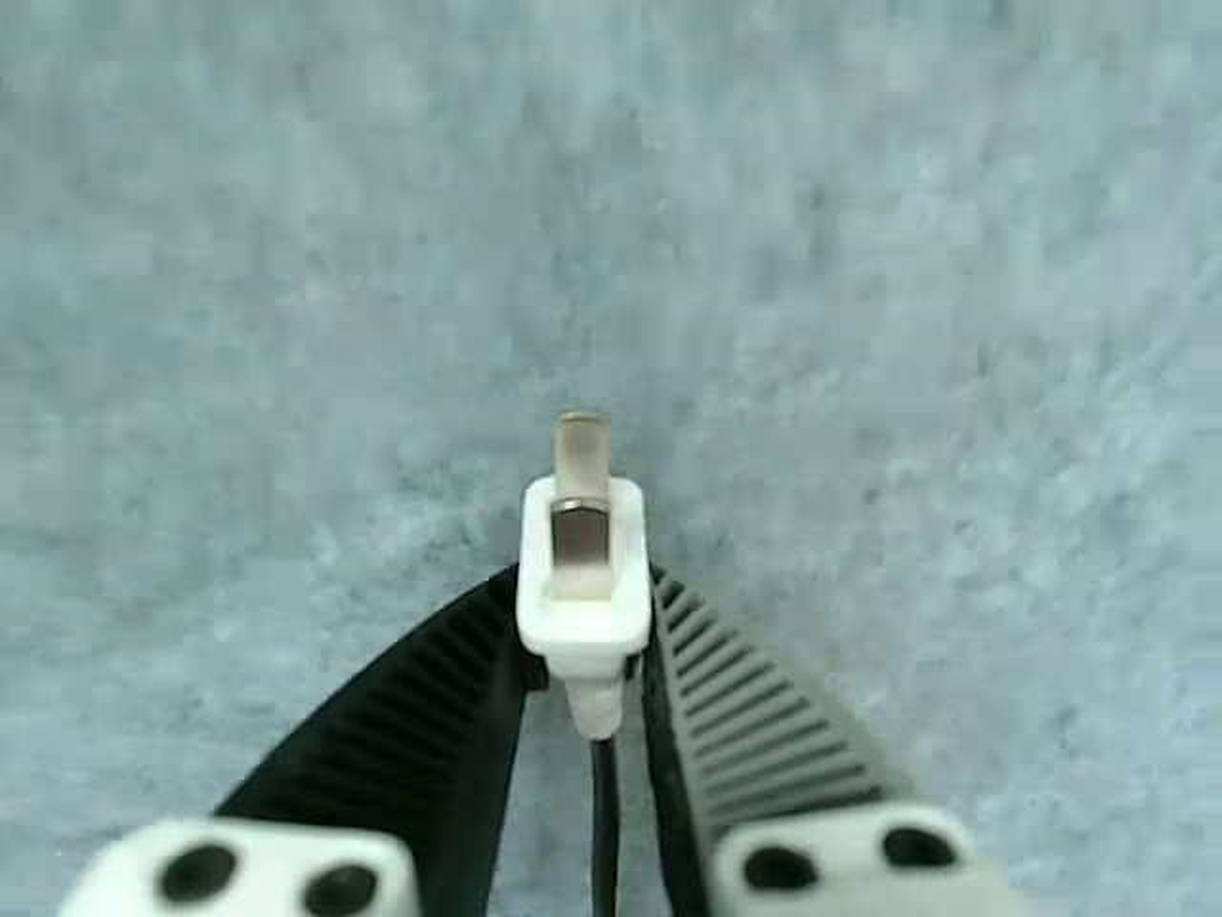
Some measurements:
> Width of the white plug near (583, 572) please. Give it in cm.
1.6 cm
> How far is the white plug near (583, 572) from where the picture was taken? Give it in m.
0.104 m
